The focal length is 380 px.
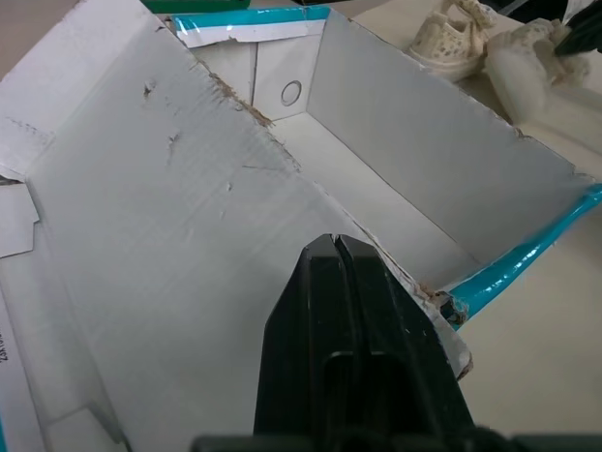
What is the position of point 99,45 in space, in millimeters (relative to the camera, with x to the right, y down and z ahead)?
(-113, -102, 212)

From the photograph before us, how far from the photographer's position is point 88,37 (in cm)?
20.8

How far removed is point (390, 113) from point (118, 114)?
0.181 m

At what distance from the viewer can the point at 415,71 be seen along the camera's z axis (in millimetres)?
253

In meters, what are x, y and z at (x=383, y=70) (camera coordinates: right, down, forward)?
(0.059, -0.112, 0.271)

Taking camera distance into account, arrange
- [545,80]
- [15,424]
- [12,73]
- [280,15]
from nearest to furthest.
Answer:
[15,424] → [12,73] → [280,15] → [545,80]

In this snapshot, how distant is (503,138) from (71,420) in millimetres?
260

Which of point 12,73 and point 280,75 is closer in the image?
point 12,73

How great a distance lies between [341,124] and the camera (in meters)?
0.319

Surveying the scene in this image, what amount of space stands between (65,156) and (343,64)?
20.3cm

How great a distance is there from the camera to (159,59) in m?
0.199

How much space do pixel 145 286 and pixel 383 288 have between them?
12.9 cm

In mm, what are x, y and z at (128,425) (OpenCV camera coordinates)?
(-72, 83, 156)

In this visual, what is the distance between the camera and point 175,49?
0.195 metres

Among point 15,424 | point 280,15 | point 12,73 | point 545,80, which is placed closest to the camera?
point 15,424

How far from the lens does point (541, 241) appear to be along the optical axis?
14.4 cm

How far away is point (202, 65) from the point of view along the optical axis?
0.181 m

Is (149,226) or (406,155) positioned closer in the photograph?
(149,226)

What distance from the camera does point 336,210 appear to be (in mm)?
129

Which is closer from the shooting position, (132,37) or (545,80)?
(132,37)

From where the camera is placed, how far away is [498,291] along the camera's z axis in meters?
0.129

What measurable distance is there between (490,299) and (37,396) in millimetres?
185

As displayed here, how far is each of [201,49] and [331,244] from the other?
0.660 ft
